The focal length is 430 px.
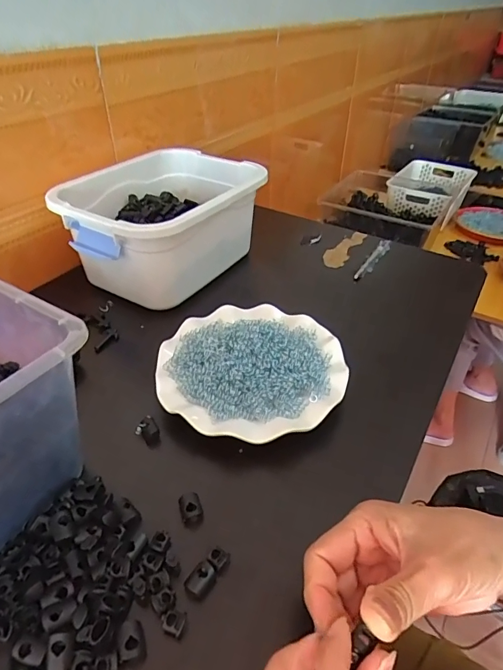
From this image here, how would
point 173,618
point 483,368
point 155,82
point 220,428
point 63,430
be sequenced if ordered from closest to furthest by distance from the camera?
point 173,618
point 63,430
point 220,428
point 155,82
point 483,368

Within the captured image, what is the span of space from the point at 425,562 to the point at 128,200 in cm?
53.9

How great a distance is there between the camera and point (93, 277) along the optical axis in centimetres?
54.6

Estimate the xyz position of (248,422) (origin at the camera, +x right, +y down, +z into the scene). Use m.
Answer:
(-0.003, 0.078, 0.379)

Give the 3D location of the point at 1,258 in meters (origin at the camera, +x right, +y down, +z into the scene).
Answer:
(-0.300, -0.092, 0.513)

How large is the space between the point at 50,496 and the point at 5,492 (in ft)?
0.16

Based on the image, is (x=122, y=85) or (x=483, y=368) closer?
(x=122, y=85)

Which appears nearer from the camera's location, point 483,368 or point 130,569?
point 130,569

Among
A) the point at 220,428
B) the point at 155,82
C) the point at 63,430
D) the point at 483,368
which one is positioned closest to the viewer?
the point at 63,430

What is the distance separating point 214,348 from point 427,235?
0.85m

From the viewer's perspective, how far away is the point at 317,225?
2.302ft

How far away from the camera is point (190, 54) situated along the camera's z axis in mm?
620

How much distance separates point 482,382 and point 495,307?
33.6cm

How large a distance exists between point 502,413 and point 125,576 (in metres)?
1.34

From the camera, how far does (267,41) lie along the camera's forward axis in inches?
29.46

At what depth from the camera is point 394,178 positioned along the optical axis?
3.800 feet

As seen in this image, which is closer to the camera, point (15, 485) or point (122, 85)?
point (15, 485)

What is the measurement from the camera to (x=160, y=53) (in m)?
0.60

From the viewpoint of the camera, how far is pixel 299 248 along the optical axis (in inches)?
26.12

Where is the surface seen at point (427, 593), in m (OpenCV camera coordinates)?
(0.092, 0.134, 0.221)

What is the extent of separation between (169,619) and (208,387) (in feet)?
0.61

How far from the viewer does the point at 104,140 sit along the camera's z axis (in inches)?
22.35

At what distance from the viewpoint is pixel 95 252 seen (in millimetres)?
480
